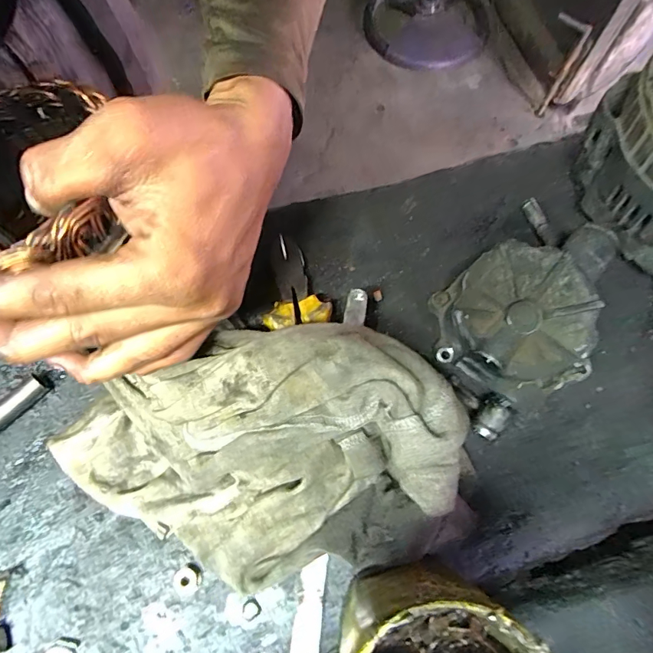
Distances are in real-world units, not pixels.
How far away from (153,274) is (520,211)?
26.7 centimetres

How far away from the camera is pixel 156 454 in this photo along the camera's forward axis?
0.829 feet

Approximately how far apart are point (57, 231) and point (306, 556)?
182 millimetres

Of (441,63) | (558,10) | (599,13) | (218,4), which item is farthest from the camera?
(441,63)

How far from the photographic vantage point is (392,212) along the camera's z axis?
12.53 inches

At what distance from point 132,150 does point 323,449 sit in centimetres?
16.3

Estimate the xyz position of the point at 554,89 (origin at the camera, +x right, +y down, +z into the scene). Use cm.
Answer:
(68.4, -71.1, 129.1)

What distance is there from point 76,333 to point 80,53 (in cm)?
42.2

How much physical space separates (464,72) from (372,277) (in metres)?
1.455

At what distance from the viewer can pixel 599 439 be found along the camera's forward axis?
268 millimetres

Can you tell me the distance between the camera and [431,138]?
141.2 centimetres

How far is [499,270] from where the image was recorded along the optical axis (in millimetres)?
244

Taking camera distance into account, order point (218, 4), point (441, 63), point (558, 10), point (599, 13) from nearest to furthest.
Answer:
point (218, 4) < point (599, 13) < point (558, 10) < point (441, 63)

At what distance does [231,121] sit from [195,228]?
57 mm

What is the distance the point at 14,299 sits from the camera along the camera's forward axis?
0.530ft

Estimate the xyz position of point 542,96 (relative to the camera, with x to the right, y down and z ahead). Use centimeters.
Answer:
(67.6, -72.2, 134.9)

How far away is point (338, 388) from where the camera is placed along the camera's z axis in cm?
21.9

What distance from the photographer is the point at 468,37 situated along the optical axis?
4.754 ft

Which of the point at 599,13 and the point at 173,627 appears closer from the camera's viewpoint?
the point at 173,627

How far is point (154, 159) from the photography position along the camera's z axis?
6.40 inches

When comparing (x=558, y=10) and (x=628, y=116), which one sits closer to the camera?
(x=628, y=116)

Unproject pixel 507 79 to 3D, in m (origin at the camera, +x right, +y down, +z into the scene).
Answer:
(0.581, -0.792, 1.379)

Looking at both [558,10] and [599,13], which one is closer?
[599,13]
